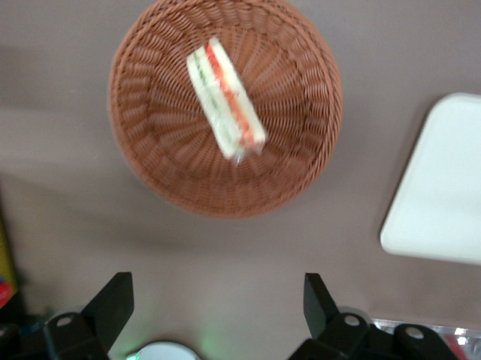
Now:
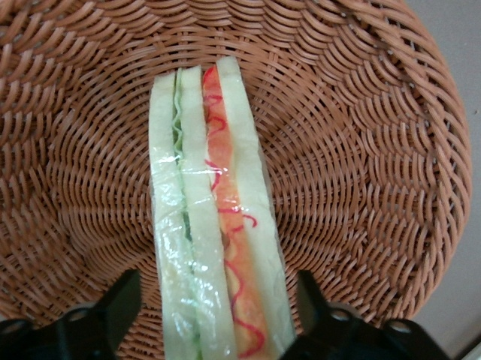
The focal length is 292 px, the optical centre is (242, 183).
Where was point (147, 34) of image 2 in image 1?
[177, 40]
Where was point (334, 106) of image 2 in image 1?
[269, 43]
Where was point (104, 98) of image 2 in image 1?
[166, 75]
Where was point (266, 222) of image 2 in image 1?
[242, 92]
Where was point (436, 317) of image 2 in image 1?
[376, 146]
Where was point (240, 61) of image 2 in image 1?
[219, 37]
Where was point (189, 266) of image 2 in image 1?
[218, 114]
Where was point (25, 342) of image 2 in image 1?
on the gripper
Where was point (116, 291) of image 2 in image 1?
on the gripper
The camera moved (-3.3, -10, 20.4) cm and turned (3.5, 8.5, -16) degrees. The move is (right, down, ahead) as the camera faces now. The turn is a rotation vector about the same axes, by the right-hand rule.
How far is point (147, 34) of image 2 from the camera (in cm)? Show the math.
Same point in image 1: (177, 40)
Lens distortion: small
Without the rotation = (177, 40) rotated by (-3.5, -8.5, 16) degrees = (174, 39)
Disparity in x = 174 - 147 = 27 px
Pixels from centre = 174 - 242 = -68 px
Depth = (focal length * move right - pixels from centre * move ahead) / disparity = (292 * (-3.3) - (-68) * 20.4) / 27 = (-963.6 - (-1387.2)) / 27 = 423.6 / 27 = 15.7 cm
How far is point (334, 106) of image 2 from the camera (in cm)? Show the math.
Same point in image 1: (269, 43)
Lens distortion: small
Without the rotation = (269, 43) rotated by (-3.5, -8.5, 16) degrees = (260, 72)
Disparity in x = 260 - 334 = -74 px
Pixels from centre = 260 - 242 = 18 px
Depth = (focal length * move right - pixels from centre * move ahead) / disparity = (292 * (-3.3) - 18 * 20.4) / (-74) = (-963.6 - 367.2) / (-74) = -1330.8 / (-74) = 18.0 cm
